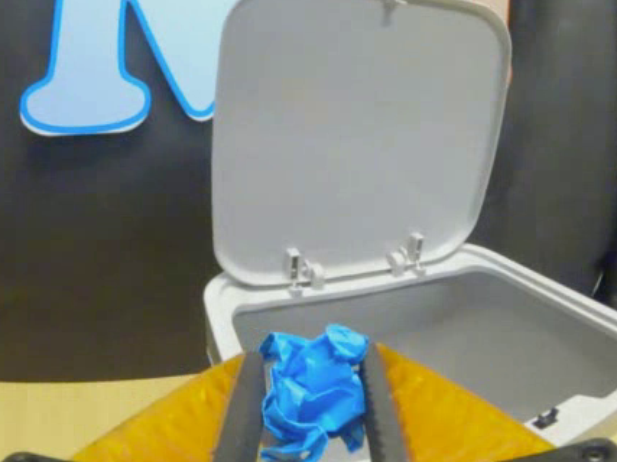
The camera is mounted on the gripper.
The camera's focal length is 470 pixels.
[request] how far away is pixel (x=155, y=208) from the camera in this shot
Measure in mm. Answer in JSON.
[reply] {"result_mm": 460}
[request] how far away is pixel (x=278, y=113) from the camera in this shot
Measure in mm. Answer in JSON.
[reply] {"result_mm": 251}
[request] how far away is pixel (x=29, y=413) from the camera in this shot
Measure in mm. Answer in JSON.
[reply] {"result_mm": 476}
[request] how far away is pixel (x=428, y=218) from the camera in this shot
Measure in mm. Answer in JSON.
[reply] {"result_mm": 328}
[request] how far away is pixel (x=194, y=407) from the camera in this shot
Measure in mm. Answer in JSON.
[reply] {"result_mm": 108}
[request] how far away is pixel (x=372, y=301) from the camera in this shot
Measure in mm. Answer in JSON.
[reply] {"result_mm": 330}
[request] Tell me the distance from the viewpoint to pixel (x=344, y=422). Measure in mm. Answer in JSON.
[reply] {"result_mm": 119}
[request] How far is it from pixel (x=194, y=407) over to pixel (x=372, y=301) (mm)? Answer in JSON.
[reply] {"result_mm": 234}
